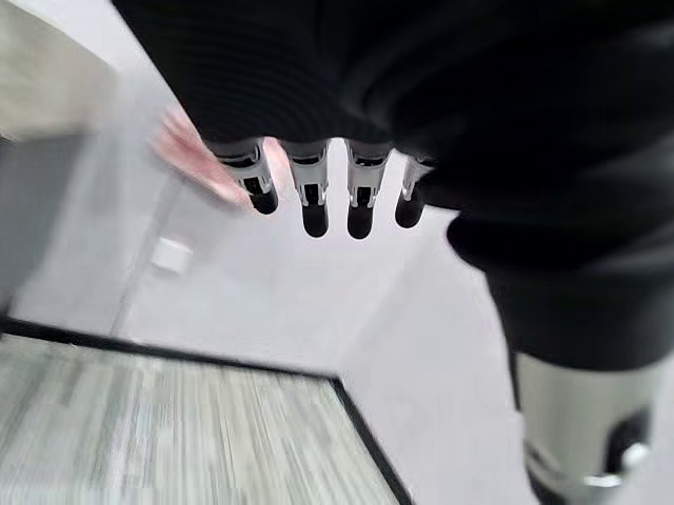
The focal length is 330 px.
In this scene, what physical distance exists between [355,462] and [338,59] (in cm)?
117.4

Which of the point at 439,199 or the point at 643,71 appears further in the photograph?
the point at 439,199

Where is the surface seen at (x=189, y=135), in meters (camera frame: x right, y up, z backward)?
(-0.333, 0.293, -0.706)

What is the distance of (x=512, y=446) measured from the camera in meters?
0.747

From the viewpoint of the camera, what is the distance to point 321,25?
0.065 meters

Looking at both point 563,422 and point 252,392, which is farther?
point 252,392

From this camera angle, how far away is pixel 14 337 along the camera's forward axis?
79.2 centimetres

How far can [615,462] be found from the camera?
0.322ft

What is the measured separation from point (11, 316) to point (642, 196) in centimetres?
110.0

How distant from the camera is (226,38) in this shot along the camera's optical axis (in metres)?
0.072

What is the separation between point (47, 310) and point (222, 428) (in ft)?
1.704

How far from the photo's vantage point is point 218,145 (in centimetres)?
12.4

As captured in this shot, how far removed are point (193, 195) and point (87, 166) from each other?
0.210 m

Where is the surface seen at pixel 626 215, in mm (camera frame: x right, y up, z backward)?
(55, 11, -65)

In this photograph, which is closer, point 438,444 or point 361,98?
point 361,98

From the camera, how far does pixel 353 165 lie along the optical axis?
6.53 inches

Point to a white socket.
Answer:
(169, 255)

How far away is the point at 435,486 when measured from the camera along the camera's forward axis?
83.1cm
